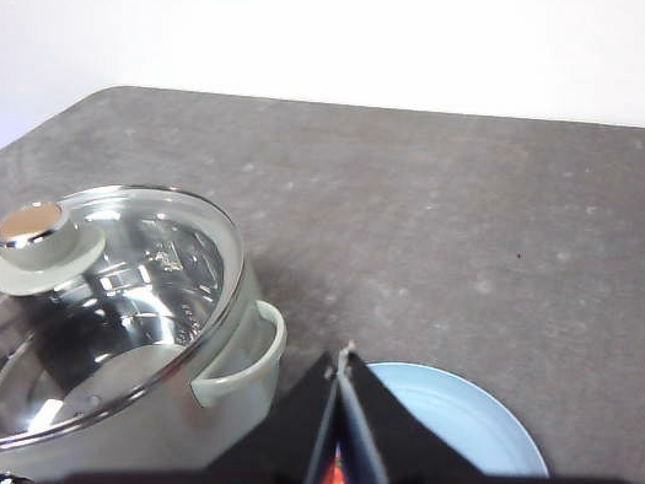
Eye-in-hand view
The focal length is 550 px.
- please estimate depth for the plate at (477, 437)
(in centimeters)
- Roughly 38.9 cm.
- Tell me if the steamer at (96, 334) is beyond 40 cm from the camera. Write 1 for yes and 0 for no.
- 1
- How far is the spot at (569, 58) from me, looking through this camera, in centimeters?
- Roughly 68.9 cm.
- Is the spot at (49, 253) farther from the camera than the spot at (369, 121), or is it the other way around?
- The spot at (369, 121).
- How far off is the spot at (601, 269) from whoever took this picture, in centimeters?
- Roughly 50.7 cm.
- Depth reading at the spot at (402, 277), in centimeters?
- Roughly 54.0 cm.
